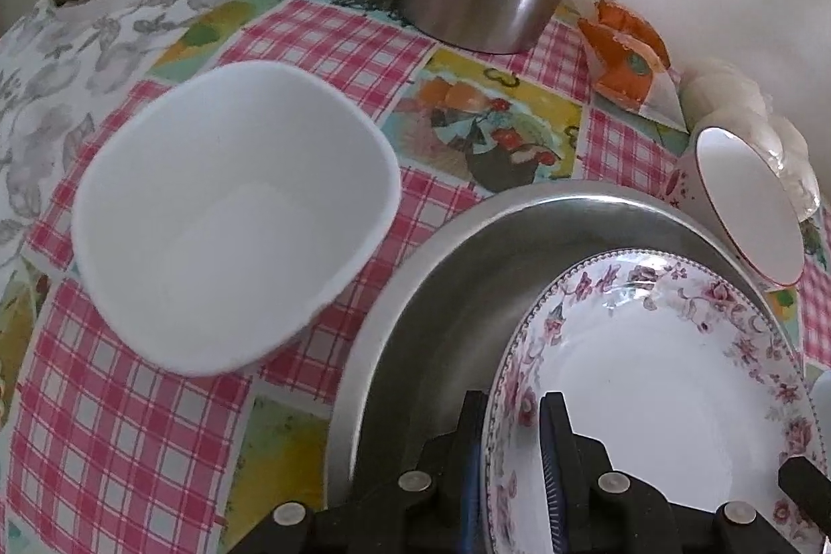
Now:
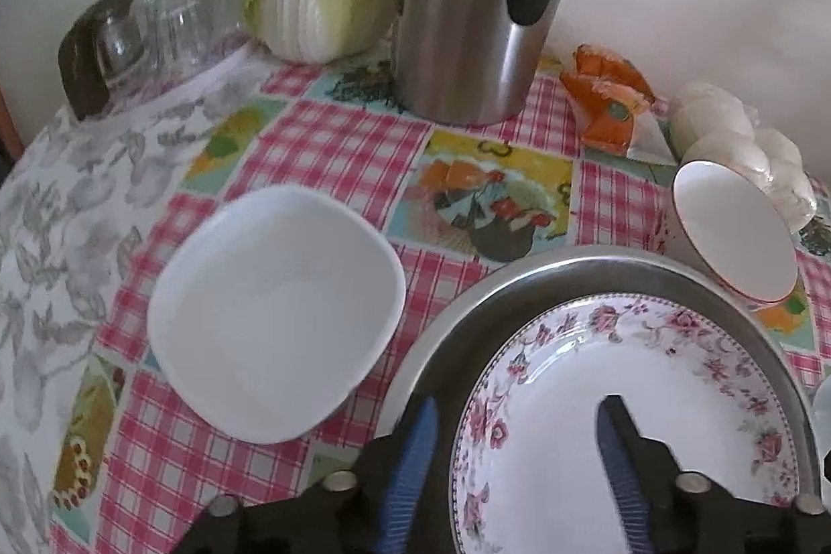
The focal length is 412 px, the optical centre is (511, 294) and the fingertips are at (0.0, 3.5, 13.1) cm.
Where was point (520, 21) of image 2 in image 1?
out of view
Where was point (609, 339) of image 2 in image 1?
[644, 305]
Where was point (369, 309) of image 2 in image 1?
[346, 221]
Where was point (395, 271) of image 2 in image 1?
[390, 175]
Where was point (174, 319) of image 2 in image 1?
[106, 206]
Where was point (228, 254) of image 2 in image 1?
[186, 137]
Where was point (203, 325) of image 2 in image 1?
[141, 222]
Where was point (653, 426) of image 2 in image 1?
[675, 408]
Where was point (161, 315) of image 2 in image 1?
[90, 199]
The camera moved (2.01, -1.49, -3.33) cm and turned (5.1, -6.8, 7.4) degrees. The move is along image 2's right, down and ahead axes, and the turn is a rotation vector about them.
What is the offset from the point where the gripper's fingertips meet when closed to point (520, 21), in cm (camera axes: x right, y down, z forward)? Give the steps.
In image 1: out of view, so can't triangulate
Estimated depth: about 19.9 cm
Right of the camera: about 0.5 cm
Down from the camera: about -15.7 cm
From the fingertips = (right, down, depth) - fingertips = (0.5, -15.7, 19.9) - (0.0, 3.5, 13.1) = (0.5, -19.2, 6.8) cm
Would the fingertips close on that exact spot? no
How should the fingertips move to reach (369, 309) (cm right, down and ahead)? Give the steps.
In image 1: (346, 221)
Lens distortion: too large to triangulate
Estimated depth: about 18.2 cm
Right of the camera: about -6.6 cm
Down from the camera: about 0.7 cm
From the fingertips = (right, down, depth) - fingertips = (-6.6, 0.7, 18.2) - (0.0, 3.5, 13.1) = (-6.6, -2.8, 5.1) cm
Would the fingertips close on that exact spot? no
